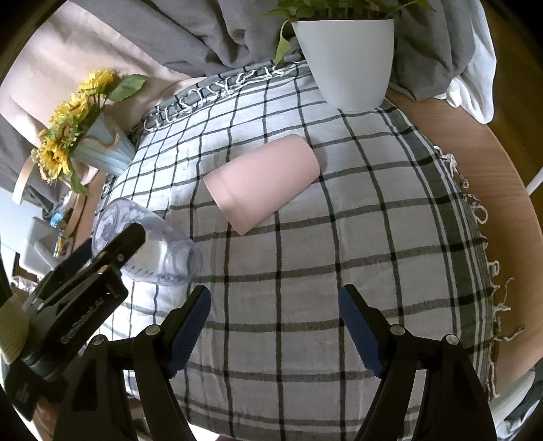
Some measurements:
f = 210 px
I want to know how far the surface at x=145, y=118 is from the surface at x=288, y=349. -> 0.61 meters
Range to the surface at x=420, y=117? -> 0.23 meters
From the camera's viewpoint, is the surface at x=234, y=299 closer in than the surface at x=145, y=118? -> yes
How far is the surface at x=234, y=299 away from the surface at x=312, y=106? -> 0.31 meters
Please identify which of the surface at x=110, y=192 and the surface at x=366, y=175 is nearest the camera. -> the surface at x=366, y=175
What's the distance from my viewpoint to the surface at x=312, y=106? -> 0.29 meters
i need the depth for the surface at x=288, y=349 -> 0.17 meters
How far from the surface at x=366, y=175 is the surface at x=110, y=192? -> 0.56 meters
